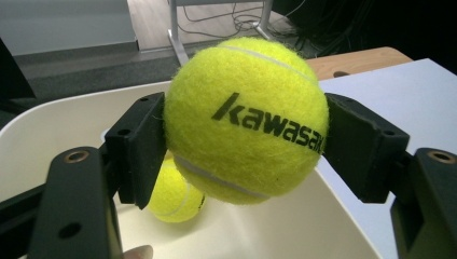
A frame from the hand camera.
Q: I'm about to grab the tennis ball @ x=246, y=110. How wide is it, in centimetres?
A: 5.3
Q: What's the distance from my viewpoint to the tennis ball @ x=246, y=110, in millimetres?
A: 64
